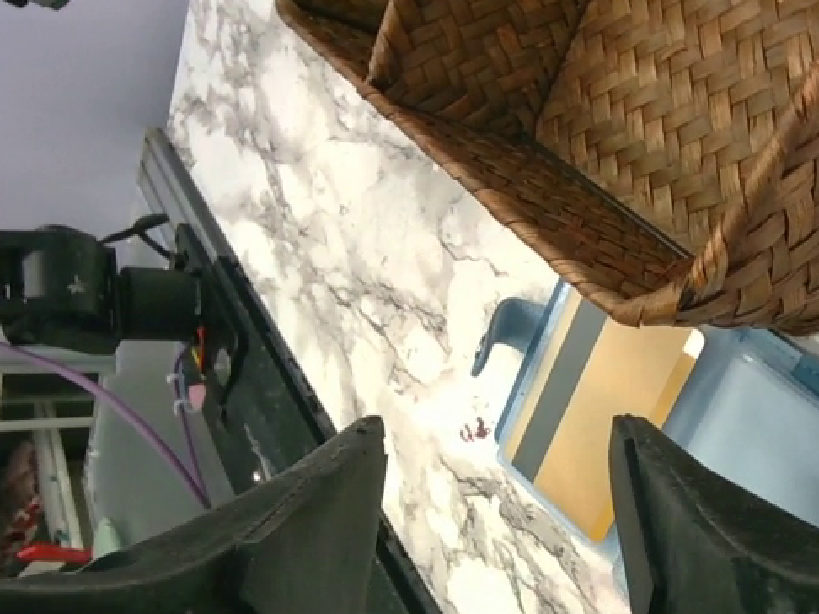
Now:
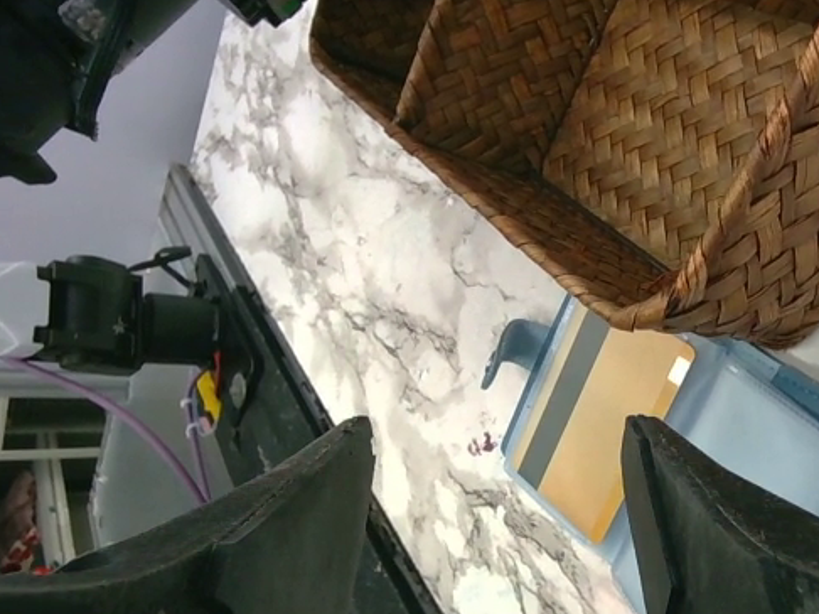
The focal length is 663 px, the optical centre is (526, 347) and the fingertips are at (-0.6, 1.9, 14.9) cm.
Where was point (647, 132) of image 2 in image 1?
[652, 89]
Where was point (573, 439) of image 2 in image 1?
[571, 430]
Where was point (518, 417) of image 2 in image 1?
[512, 404]
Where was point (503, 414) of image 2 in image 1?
[496, 399]
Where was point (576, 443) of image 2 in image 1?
[573, 435]
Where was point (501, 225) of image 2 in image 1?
[487, 200]
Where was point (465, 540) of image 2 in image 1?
[459, 530]
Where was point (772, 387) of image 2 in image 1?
[793, 379]
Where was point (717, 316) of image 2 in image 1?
[736, 306]
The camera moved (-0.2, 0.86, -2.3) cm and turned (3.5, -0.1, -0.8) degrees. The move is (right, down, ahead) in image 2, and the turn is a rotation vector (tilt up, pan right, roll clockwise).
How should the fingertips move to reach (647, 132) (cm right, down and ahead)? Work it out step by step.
Same point in image 1: (652, 89)
Lens distortion: small
Corrected for the turn = (652, 89) rotated by (-3.5, 0.1, 0.8) degrees = (654, 136)
Shift in x = 654 - 647 = 7 px, too small to triangulate
Depth ≈ 25.9 cm
Right of the camera = (x - centre x) * depth / focal length = (647 - 526) * 25.9 / 663 = 4.7 cm
Down from the camera = (y - centre y) * depth / focal length = (132 - 347) * 25.9 / 663 = -8.4 cm
Offset = (right, down, depth) - fingertips = (4.7, -8.4, 25.9) - (-0.6, 1.9, 14.9) = (5.3, -10.3, 11.0) cm
Between the fingers? no
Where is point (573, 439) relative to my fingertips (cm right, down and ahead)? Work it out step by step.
Same point in image 1: (571, 430)
Lens distortion: small
Corrected for the turn = (571, 430) rotated by (-3.5, 0.1, 0.8) degrees = (571, 472)
Shift in y = 472 - 439 = 33 px
Pixels from centre = 472 - 347 = 125 px
Depth = (focal length * move down - pixels from centre * move ahead) / shift = (663 * 0.86 - 125 * (-2.3)) / 33 = (570.18 - (-287.5)) / 33 = 857.68 / 33 = 26.0 cm
Right of the camera = (x - centre x) * depth / focal length = (573 - 526) * 26.0 / 663 = 1.8 cm
Down from the camera = (y - centre y) * depth / focal length = (439 - 347) * 26.0 / 663 = 3.6 cm
Offset = (right, down, depth) - fingertips = (1.8, 3.6, 26.0) - (-0.6, 1.9, 14.9) = (2.4, 1.7, 11.1) cm
Between the fingers? no
